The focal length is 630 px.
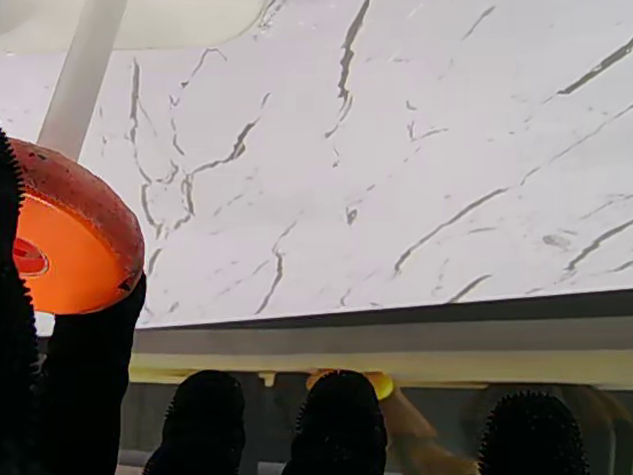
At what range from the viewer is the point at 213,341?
0.743 m

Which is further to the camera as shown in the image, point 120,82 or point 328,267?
point 328,267

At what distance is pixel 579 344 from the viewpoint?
0.632 m

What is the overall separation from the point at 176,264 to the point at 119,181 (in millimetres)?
100

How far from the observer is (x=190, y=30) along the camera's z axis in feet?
0.623

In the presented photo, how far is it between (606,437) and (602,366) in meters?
0.060

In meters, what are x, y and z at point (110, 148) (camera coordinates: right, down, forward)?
(-0.105, -0.046, 0.308)

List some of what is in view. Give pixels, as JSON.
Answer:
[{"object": "orange ring", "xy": [65, 232]}]

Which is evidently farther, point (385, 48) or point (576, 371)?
point (576, 371)

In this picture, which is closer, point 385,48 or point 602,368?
point 385,48

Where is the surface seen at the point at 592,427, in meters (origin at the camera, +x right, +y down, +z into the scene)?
(0.228, 0.163, 0.604)

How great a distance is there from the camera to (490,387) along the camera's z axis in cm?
65.8

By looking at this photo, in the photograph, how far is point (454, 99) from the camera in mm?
264

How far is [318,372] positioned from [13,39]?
0.567 meters

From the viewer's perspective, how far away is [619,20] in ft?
0.752

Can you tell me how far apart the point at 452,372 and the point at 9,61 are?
519mm

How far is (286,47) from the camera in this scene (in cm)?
24.3

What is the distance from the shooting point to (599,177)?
30.2cm
